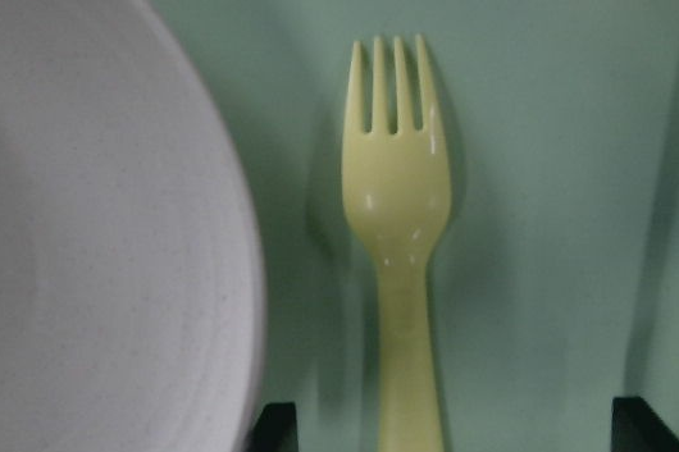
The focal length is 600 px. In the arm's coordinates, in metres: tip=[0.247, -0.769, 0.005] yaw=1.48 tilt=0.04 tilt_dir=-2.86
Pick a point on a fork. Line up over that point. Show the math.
Fork: pixel (395, 167)
Where the gripper would land: (451, 420)
Gap right in the picture ≈ -0.013 m
Gap up in the picture ≈ 0.068 m
Picture right, in the arm's axes = (cos(yaw), sin(yaw)) = (cos(1.48), sin(1.48)) = (0.091, 0.996)
Picture up, in the arm's axes = (-sin(yaw), cos(yaw)) = (-0.996, 0.091)
Move = gap right × picture right + gap up × picture up = -0.013 × (0.091, 0.996) + 0.068 × (-0.996, 0.091) = (-0.069, -0.007) m
New position = tip + move = (0.247, -0.769) + (-0.069, -0.007) = (0.178, -0.776) m
Distance to move = √((-0.069)² + (-0.007)²) = 0.069 m
Lined up before moving (within 0.02 m)? 0.069 ≥ 0.02, so no
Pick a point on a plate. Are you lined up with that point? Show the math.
Plate: pixel (130, 265)
Where the gripper would land: (451, 420)
Gap right in the picture ≈ -0.079 m
Gap up in the picture ≈ 0.045 m
Picture right, in the arm's axes = (cos(yaw), sin(yaw)) = (cos(1.48), sin(1.48)) = (0.091, 0.996)
Picture up, in the arm's axes = (-sin(yaw), cos(yaw)) = (-0.996, 0.091)
Move = gap right × picture right + gap up × picture up = -0.079 × (0.091, 0.996) + 0.045 × (-0.996, 0.091) = (-0.052, -0.075) m
New position = tip + move = (0.247, -0.769) + (-0.052, -0.075) = (0.195, -0.844) m
Distance to move = √((-0.052)² + (-0.075)²) = 0.091 m
Lined up (within 0.02 m)? 0.091 ≥ 0.02, so no
